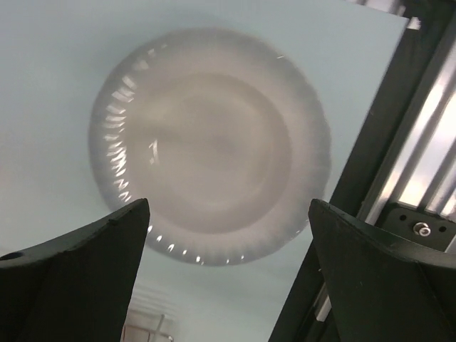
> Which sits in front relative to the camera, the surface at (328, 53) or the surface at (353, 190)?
the surface at (328, 53)
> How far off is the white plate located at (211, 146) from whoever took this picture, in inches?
10.5 inches
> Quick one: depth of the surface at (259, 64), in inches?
8.7 inches
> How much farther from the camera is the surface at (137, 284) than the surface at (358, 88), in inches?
3.3 inches
